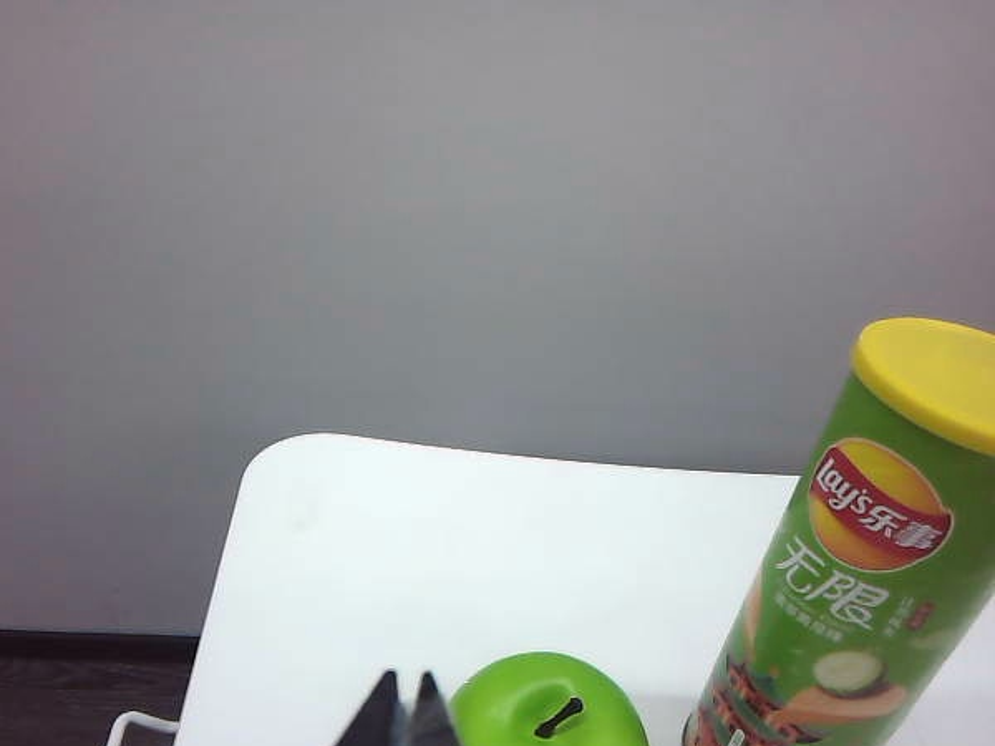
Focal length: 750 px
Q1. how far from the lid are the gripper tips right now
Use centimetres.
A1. 20.0 cm.

